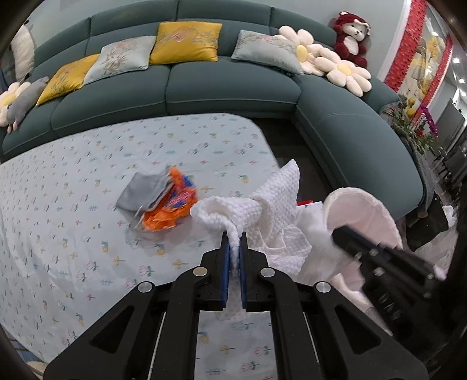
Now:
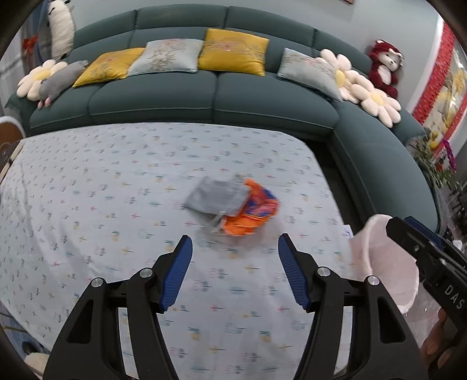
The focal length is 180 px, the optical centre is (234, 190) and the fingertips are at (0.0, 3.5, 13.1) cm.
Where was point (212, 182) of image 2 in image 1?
[140, 178]
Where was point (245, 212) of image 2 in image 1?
[164, 204]
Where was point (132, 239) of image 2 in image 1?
[77, 244]
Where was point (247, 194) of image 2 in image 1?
[166, 185]
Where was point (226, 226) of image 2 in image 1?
[144, 222]
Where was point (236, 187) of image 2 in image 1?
[158, 179]
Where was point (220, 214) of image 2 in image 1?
[138, 210]
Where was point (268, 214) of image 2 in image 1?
[183, 204]
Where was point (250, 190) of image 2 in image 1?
[172, 180]
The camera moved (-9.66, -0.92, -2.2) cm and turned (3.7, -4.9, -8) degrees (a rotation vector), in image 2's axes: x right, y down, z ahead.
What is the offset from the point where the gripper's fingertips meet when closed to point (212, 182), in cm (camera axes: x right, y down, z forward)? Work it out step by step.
Match in image 1: (140, 178)
Lens distortion: too large to triangulate
Estimated depth ~ 32.6 cm
Right of the camera = (x - centre x) * depth / focal length = (212 - 234) * 32.6 / 180 = -4.0 cm
Down from the camera = (y - centre y) * depth / focal length = (182 - 190) * 32.6 / 180 = -1.4 cm
From the fingertips = (right, down, depth) - fingertips = (-4.0, -1.4, 32.6) - (0.0, 3.5, 13.1) = (-4.0, -4.9, 19.5) cm
Would the fingertips close on that exact spot? no
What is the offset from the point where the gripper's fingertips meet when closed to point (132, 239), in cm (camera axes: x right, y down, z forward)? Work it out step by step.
Match in image 1: (77, 244)
Lens distortion: too large to triangulate
Estimated depth ~ 24.5 cm
Right of the camera ~ -16.0 cm
Down from the camera ~ 7.8 cm
From the fingertips = (right, down, depth) - fingertips = (-16.0, 7.8, 24.5) - (0.0, 3.5, 13.1) = (-16.0, 4.3, 11.4) cm
Would the fingertips close on that exact spot? no
